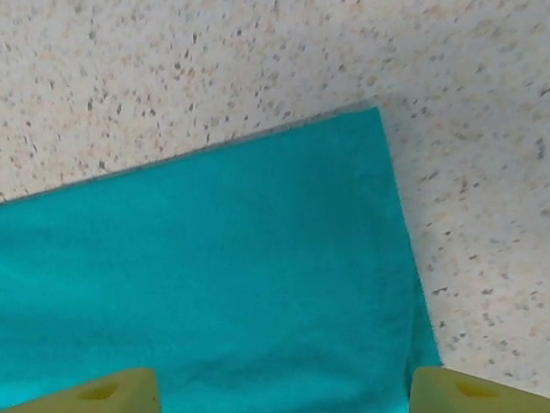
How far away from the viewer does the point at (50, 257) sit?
223 mm
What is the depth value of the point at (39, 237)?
226 mm
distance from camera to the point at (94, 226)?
220 mm
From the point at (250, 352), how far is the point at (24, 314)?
109 mm
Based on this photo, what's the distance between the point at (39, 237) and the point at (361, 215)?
148 mm
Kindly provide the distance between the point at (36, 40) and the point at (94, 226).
106 mm
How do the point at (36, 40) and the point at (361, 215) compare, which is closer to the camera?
The point at (361, 215)
